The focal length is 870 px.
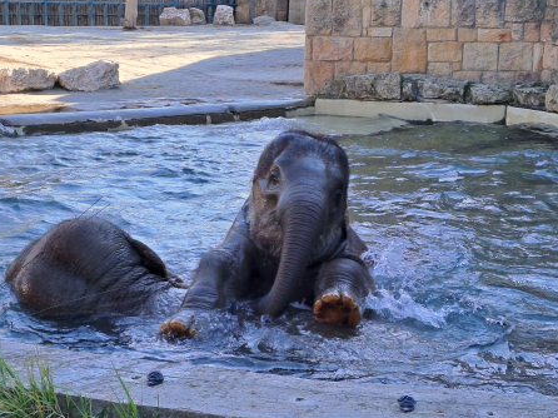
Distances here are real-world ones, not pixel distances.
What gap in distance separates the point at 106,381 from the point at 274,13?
27.7 m

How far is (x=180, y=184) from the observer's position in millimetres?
8384

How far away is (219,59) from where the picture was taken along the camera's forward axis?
18.4 metres

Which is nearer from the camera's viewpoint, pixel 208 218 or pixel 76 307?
pixel 76 307

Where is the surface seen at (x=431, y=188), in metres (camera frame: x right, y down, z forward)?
(1.43, -0.19, 8.19)

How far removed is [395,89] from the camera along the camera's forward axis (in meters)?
12.6

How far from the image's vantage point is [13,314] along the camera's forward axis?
181 inches

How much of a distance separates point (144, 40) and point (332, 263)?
17489 millimetres

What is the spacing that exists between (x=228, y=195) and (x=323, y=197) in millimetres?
3741

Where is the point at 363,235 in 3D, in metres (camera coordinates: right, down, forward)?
(0.63, 0.20, 6.48)

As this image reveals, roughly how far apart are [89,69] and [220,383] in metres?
11.5

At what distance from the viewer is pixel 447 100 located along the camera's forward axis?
12.3m

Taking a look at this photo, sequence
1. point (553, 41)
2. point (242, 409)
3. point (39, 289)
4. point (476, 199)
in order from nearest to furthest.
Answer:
point (242, 409) → point (39, 289) → point (476, 199) → point (553, 41)

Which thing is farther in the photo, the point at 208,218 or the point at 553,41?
the point at 553,41

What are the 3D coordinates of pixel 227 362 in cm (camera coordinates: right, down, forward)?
(-24, 72, 404)

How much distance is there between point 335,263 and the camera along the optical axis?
459 centimetres

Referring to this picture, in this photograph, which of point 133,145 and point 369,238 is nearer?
point 369,238

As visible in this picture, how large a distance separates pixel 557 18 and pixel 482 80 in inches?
52.4

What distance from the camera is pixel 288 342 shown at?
14.2ft

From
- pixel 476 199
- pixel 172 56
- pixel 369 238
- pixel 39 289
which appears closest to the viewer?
pixel 39 289

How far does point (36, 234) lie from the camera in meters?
6.50

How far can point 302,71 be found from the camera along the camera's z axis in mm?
17414

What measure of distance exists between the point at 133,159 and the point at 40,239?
15.0ft
